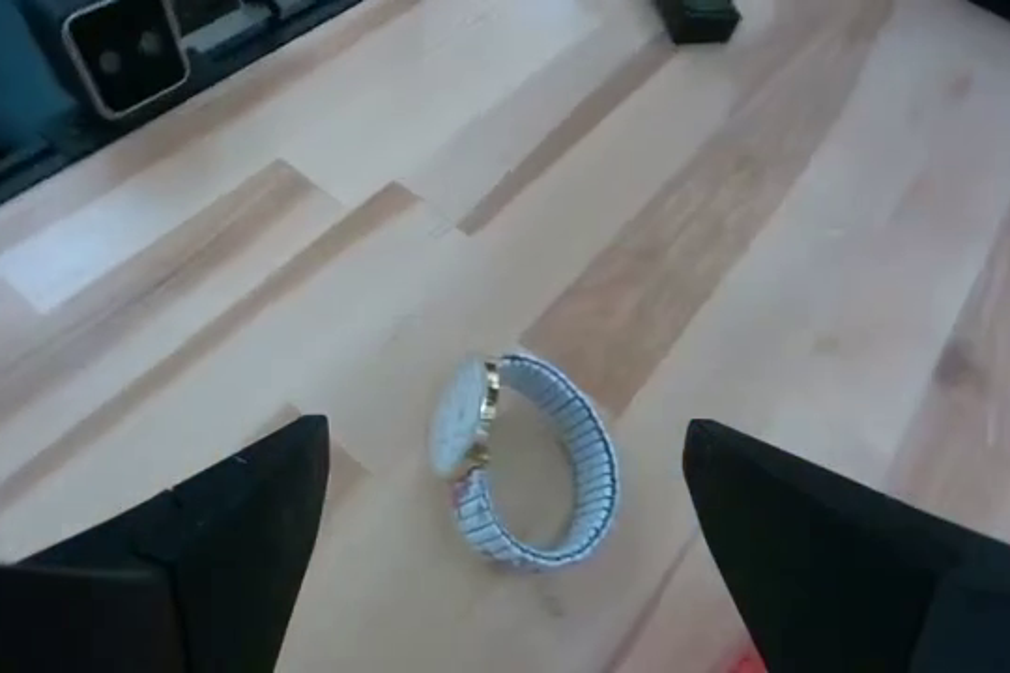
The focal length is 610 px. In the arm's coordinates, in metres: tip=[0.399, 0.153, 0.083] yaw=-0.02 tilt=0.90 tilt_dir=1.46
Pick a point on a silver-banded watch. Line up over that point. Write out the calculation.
Silver-banded watch: pixel (520, 451)
Spot straight below the gripper: (452, 555)
Gap right in the picture ≈ 0.023 m
Gap up in the picture ≈ 0.034 m
Picture right, in the arm's axes = (cos(yaw), sin(yaw)) = (cos(-0.02), sin(-0.02)) = (1.000, -0.020)
Picture up, in the arm's axes = (-sin(yaw), cos(yaw)) = (0.020, 1.000)
Move = gap right · picture right + gap up · picture up = 0.023 · (1.000, -0.020) + 0.034 · (0.020, 1.000) = (0.024, 0.034) m
Goal = tip + move = (0.399, 0.153) + (0.024, 0.034) = (0.423, 0.187) m
Distance to move = √(0.024² + 0.034²) = 0.042 m
Lined up before moving (within 0.02 m)? 0.042 ≥ 0.02, so no
